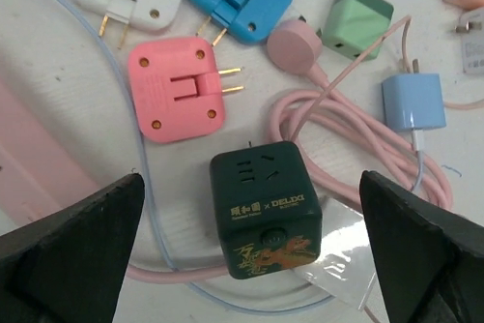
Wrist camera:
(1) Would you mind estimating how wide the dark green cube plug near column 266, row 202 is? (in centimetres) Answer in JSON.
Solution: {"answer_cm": 5.4}
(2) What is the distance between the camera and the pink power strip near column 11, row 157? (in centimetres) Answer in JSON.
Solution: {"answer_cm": 18.6}
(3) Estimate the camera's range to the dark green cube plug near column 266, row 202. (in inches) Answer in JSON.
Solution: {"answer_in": 7.8}
